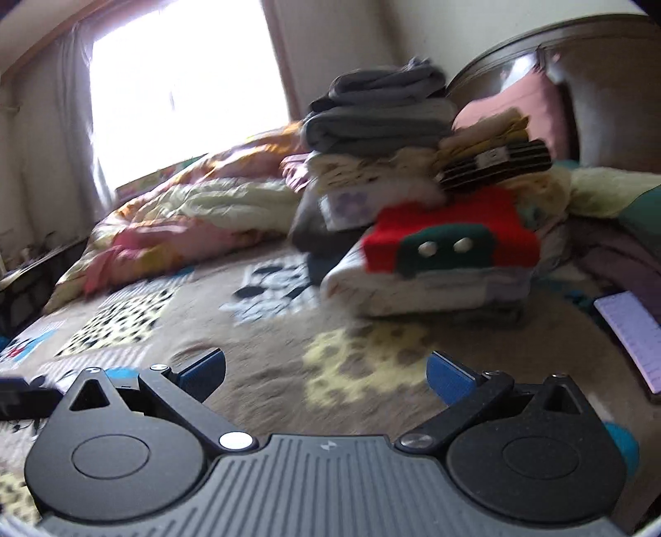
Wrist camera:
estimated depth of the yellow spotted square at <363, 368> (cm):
29.8
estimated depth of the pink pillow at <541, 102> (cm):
58.5
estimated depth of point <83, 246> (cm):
165.7
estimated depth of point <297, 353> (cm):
35.0
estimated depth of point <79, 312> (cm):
71.7
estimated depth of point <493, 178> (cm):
37.8
